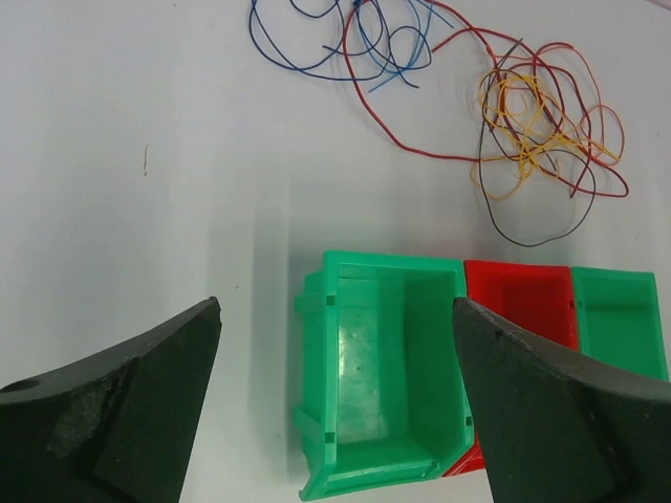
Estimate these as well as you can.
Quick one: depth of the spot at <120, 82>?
0.322 m
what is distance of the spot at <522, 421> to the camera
0.092 m
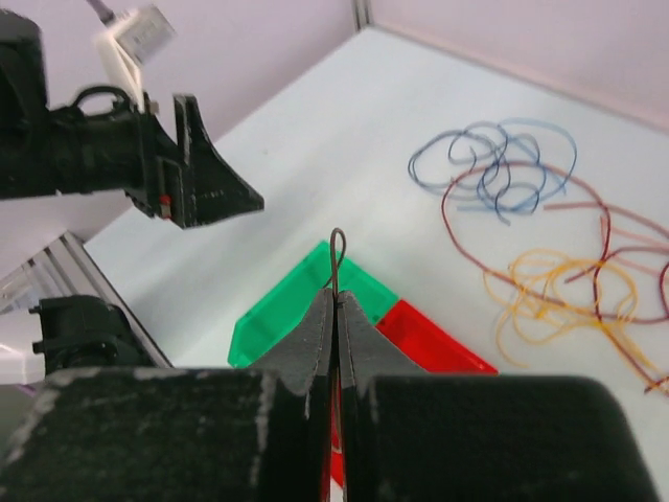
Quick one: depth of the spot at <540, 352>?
0.454 m
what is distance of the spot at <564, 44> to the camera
0.620 m
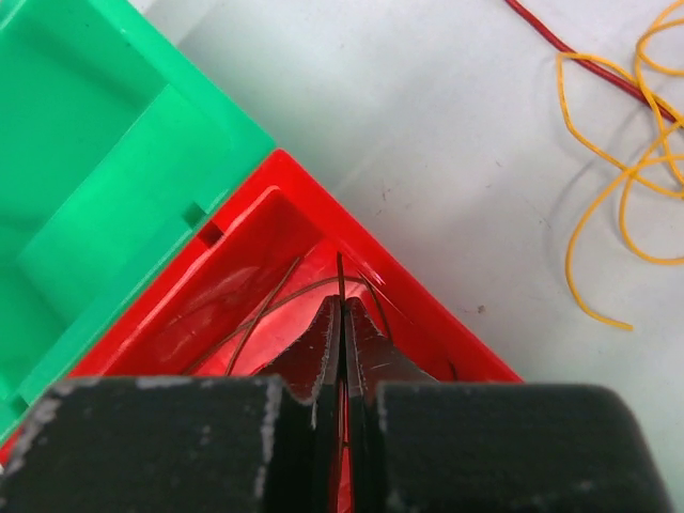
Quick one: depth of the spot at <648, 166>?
0.181 m
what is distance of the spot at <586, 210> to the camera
0.185 m
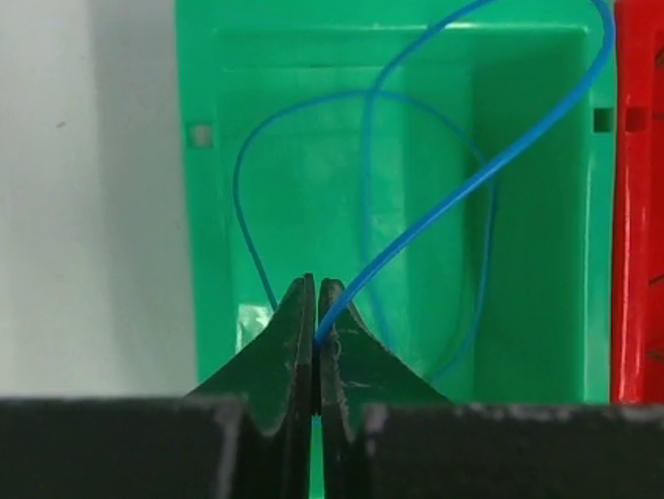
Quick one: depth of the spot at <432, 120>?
0.240 m
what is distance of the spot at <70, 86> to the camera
0.217 m
